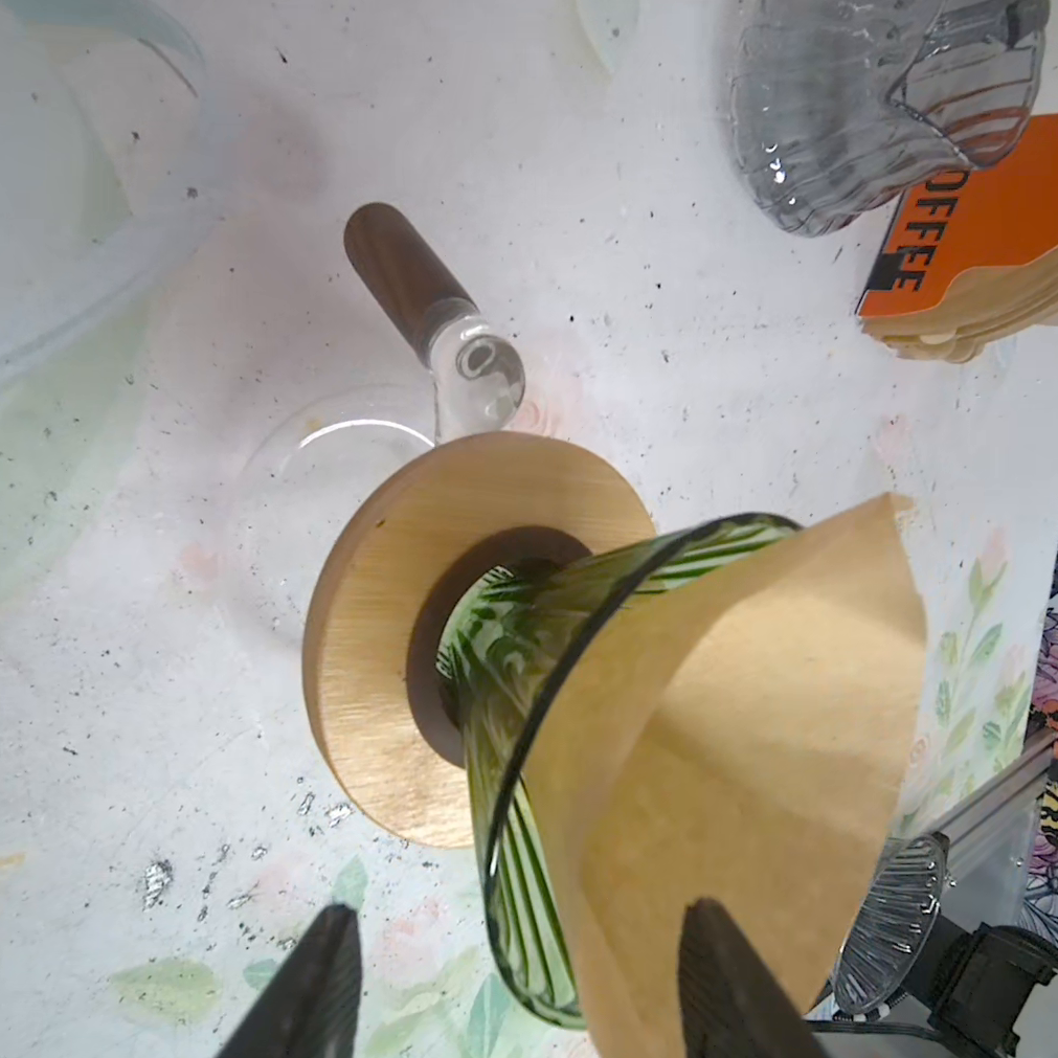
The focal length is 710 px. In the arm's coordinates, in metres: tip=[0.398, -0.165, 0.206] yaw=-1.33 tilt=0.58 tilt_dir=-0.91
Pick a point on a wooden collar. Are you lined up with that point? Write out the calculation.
Wooden collar: pixel (394, 614)
Going straight down, the gripper lands at: (344, 723)
Error right in the image ≈ 0.012 m
Error up in the image ≈ 0.022 m
Image right, in the arm's axes = (cos(yaw), sin(yaw)) = (cos(-1.33), sin(-1.33)) = (0.238, -0.971)
Image up, in the arm's axes = (-sin(yaw), cos(yaw)) = (0.971, 0.238)
Move = error right × image right + error up × image up = 0.012 × (0.238, -0.971) + 0.022 × (0.971, 0.238) = (0.024, -0.006) m
Target = tip + move = (0.398, -0.165) + (0.024, -0.006) = (0.422, -0.171) m
Distance to move = √(0.024² + (-0.006)²) = 0.025 m
Lined up (within 0.02 m)? 0.025 ≥ 0.02, so no
